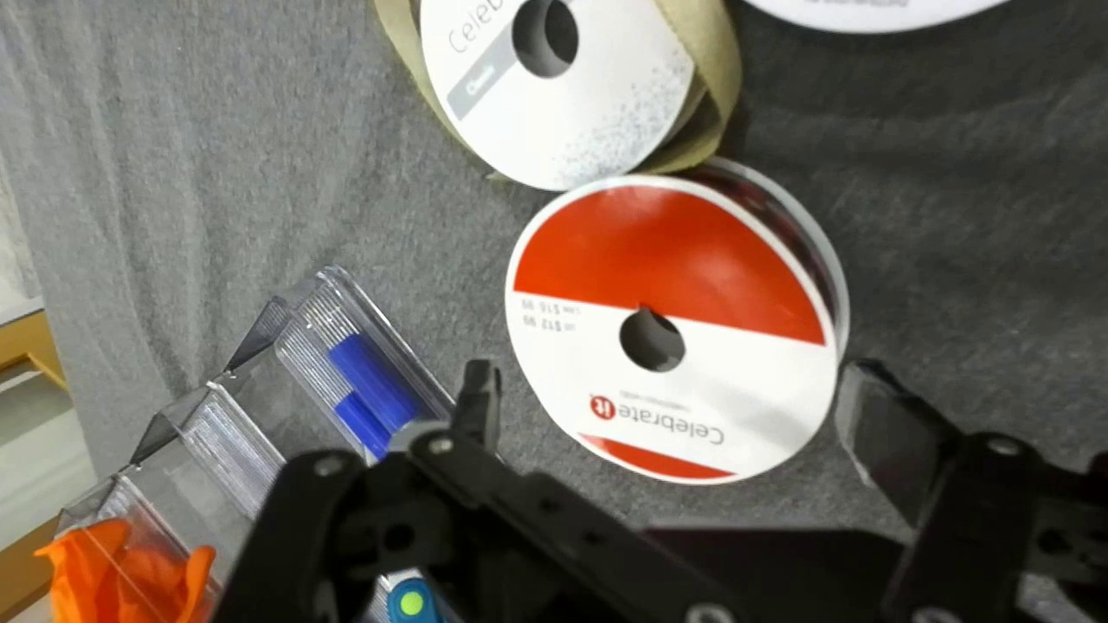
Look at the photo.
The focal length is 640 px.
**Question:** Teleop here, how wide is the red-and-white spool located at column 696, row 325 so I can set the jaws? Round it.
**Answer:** About 4 inches

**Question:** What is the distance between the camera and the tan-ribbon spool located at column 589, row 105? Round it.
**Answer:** About 7 inches

